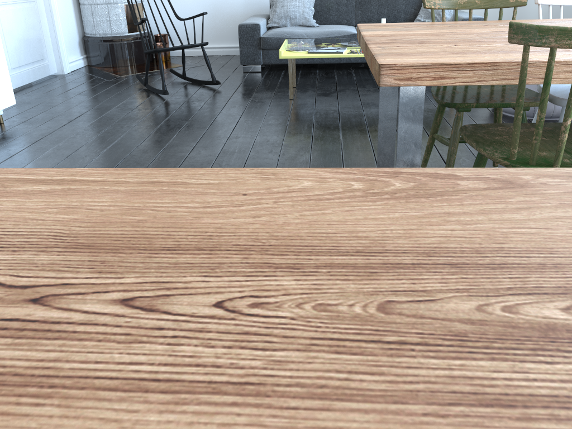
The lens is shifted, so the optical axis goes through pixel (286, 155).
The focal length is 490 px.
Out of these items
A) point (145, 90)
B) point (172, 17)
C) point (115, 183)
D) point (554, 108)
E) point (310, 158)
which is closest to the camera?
point (115, 183)

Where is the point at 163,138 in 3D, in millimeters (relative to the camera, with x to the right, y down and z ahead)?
(-761, -106, 3065)

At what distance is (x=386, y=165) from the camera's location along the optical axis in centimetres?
231

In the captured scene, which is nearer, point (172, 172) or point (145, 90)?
point (172, 172)

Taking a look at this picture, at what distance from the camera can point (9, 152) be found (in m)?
2.91

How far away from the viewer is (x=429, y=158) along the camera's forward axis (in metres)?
2.44

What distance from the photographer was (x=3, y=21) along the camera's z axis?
4.34 metres

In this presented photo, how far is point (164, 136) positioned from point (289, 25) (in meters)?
2.59

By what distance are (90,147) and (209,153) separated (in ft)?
2.50

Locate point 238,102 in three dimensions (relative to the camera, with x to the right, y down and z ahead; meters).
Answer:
(-0.37, -0.42, 3.86)

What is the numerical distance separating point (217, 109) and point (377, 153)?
1.70 metres

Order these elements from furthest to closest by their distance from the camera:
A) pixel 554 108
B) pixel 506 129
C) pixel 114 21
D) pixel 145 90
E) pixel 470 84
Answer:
1. pixel 114 21
2. pixel 145 90
3. pixel 554 108
4. pixel 506 129
5. pixel 470 84

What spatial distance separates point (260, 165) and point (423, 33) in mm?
1094

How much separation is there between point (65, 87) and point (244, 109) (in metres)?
1.99

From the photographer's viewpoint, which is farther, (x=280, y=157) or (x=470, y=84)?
(x=280, y=157)

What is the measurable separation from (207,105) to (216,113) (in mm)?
241

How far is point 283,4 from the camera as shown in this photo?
203 inches

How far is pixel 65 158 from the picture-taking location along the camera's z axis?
2787 millimetres

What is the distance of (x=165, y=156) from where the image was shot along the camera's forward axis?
9.10 ft

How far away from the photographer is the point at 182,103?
12.8ft

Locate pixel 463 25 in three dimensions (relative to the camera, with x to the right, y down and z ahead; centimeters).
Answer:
(75, -55, 208)

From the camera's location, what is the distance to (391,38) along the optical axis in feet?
5.87

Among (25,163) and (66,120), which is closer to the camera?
(25,163)
